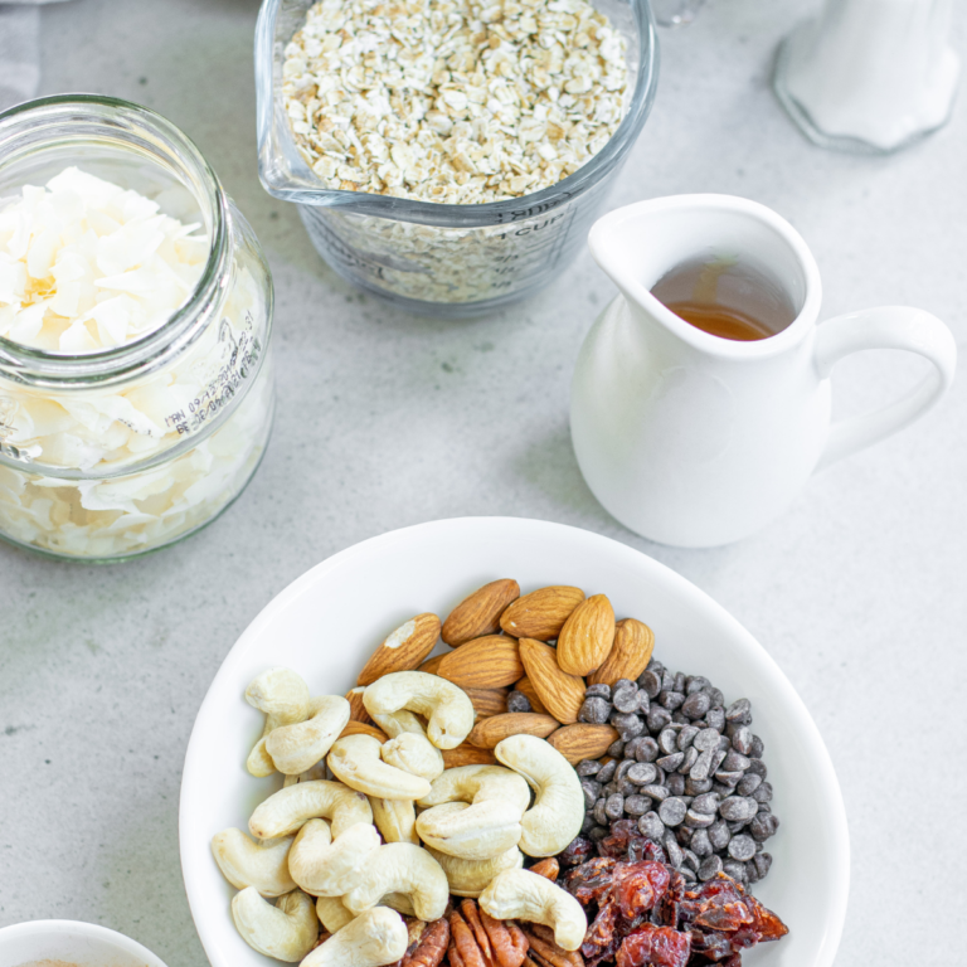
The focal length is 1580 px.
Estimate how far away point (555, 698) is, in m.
0.379
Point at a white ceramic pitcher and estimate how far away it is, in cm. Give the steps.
Position in the image: (718, 392)
Opposite edges: (582, 471), (914, 309)
Apparent size = sqrt((914 - 582)^2 + (471 - 309)^2) = 369 px
Actual size ≈ 8.6 cm
Distance from the camera = focal length * actual size / apparent size = 1580 * 8.6 / 369 = 36.8 cm
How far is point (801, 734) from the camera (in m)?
0.363
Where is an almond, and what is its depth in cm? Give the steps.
Position in the image: (510, 728)
Opposite edges: (467, 735), (557, 720)
Apparent size = sqrt((557 - 467)^2 + (735 - 720)^2) = 91 px
Actual size ≈ 2.2 cm
Distance from the camera = focal length * actual size / apparent size = 1580 * 2.2 / 91 = 38.2 cm
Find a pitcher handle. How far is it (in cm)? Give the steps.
Position in the image: (884, 338)
Opposite edges: (820, 469), (918, 309)
Apparent size = sqrt((918 - 820)^2 + (469 - 309)^2) = 188 px
Actual size ≈ 4.2 cm
Distance from the camera = focal length * actual size / apparent size = 1580 * 4.2 / 188 = 35.3 cm
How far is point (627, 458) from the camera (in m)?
0.389
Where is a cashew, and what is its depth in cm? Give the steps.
Position in the image: (309, 807)
Opposite edges: (248, 821), (367, 801)
Apparent size = sqrt((367 - 248)^2 + (821 - 801)^2) = 121 px
Actual size ≈ 2.7 cm
Distance from the camera = focal length * actual size / apparent size = 1580 * 2.7 / 121 = 35.3 cm
